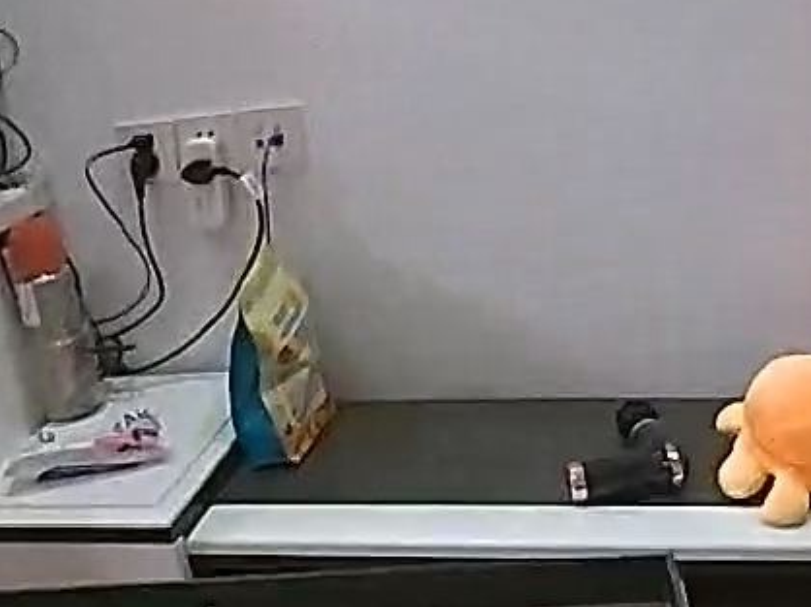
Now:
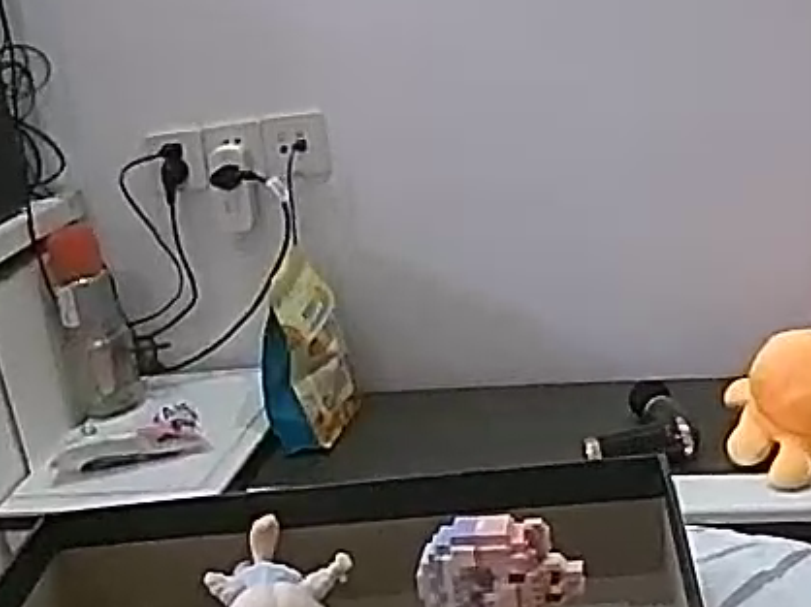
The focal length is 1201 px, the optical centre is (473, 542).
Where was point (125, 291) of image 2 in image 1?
[89, 289]
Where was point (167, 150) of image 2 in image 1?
[138, 141]
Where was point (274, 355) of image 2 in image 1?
[243, 362]
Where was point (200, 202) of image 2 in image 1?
[171, 197]
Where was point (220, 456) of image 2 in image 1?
[181, 469]
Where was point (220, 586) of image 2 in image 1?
out of view
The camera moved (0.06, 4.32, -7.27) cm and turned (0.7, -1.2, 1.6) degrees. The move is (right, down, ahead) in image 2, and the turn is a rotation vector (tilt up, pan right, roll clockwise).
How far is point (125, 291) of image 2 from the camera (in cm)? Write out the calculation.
Same point in image 1: (89, 289)
Lens distortion: too large to triangulate
Estimated depth ≈ 161.0 cm
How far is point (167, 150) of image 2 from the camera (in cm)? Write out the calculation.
Same point in image 1: (138, 141)
Lens distortion: too large to triangulate
Estimated depth ≈ 150.7 cm
